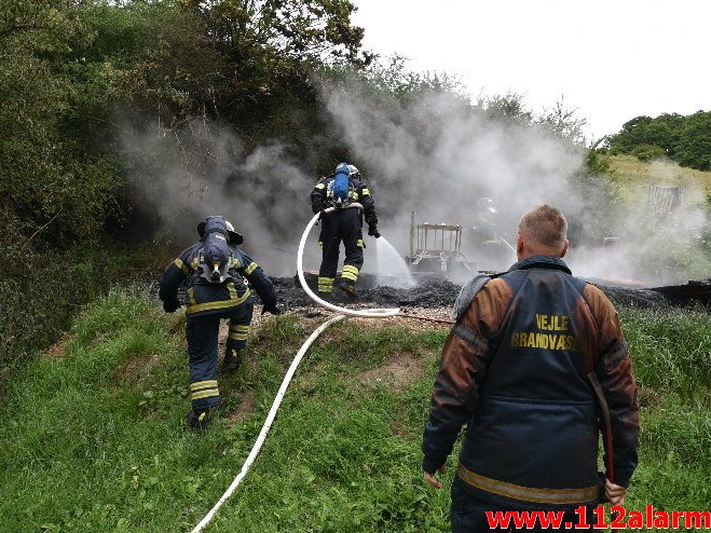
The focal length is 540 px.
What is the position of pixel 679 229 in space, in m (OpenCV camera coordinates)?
(8.60, -0.99, 14.30)

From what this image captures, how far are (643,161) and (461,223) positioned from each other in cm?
2071

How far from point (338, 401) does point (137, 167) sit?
8093 millimetres

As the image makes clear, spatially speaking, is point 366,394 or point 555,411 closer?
point 555,411

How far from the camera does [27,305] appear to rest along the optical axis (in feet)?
24.7

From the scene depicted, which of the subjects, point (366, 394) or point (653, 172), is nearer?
point (366, 394)

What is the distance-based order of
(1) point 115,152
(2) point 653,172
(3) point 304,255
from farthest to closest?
(2) point 653,172 > (3) point 304,255 > (1) point 115,152

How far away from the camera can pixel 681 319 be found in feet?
18.5

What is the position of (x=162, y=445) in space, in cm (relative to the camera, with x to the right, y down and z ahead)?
(-162, 150, 454)

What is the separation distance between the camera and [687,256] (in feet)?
43.3

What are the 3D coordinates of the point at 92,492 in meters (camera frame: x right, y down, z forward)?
(-1.97, 1.69, 4.06)

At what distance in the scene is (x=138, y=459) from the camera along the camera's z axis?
443cm

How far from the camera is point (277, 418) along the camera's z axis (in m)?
4.61

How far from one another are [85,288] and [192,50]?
514 centimetres

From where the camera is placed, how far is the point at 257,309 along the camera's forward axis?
22.3 feet

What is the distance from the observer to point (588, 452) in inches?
82.8

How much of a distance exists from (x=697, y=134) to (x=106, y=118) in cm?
3397

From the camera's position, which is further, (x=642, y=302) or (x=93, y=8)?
(x=93, y=8)

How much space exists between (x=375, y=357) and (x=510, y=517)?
3.11m

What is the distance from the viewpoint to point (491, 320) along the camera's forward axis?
2.11 metres

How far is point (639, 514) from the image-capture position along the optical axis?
3402 mm

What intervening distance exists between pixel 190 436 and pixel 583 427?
3.44 meters

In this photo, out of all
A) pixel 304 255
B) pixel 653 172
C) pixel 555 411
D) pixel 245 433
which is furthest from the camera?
pixel 653 172
